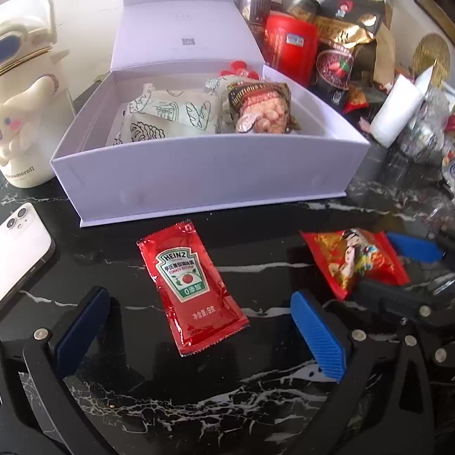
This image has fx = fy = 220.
will need to grip the red ketchup sachet at (203,315), how wide is it
Give it in centimeters. Number only.
3.5
Find which of the box and the phone lies farther from the camera.
box
